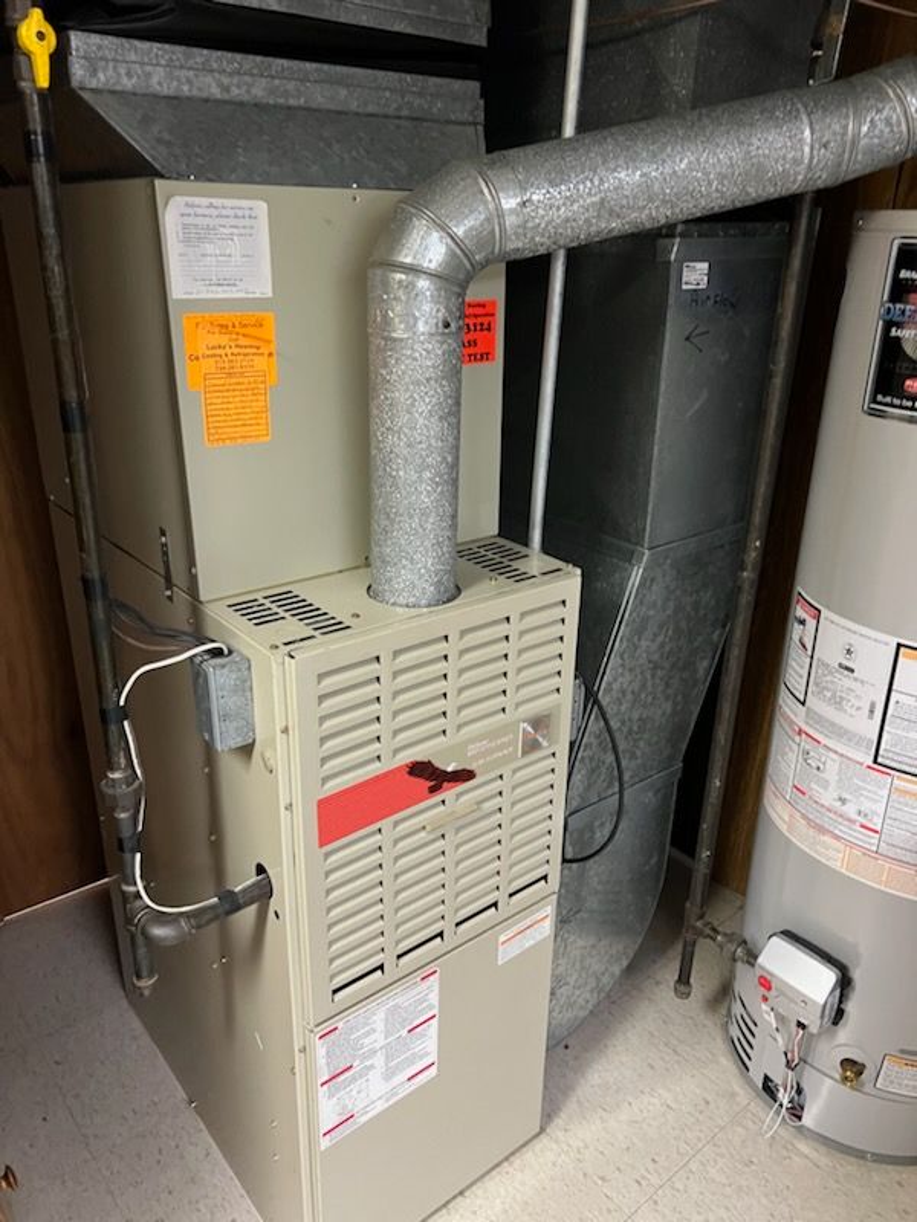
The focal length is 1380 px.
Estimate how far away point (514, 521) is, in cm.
204.2
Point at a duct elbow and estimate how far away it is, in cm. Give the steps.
Position in the image: (445, 228)
Edge pixels: (370, 274), (495, 190)
Size in the image = sqrt((495 - 370)^2 + (274 - 190)^2) = 151 px
Actual size ≈ 16.0 cm
Distance = focal length * actual size / size in the image = 1380 * 16.0 / 151 = 146.2 cm
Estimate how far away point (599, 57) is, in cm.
177.0
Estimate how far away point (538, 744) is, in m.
1.729
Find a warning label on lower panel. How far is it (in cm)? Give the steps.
Position in the image: (376, 1057)
Edge pixels: (318, 1131), (437, 969)
Size in the image = sqrt((437 - 318)^2 + (1131 - 969)^2) = 201 px
Actual size ≈ 25.0 cm
Distance = focal length * actual size / size in the image = 1380 * 25.0 / 201 = 171.6 cm
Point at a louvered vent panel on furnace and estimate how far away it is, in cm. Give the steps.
Position in the image: (450, 830)
Edge pixels: (349, 1004), (505, 585)
Size in the image = sqrt((505 - 349)^2 + (1004 - 585)^2) = 447 px
Actual size ≈ 53.1 cm
Distance = focal length * actual size / size in the image = 1380 * 53.1 / 447 = 163.9 cm
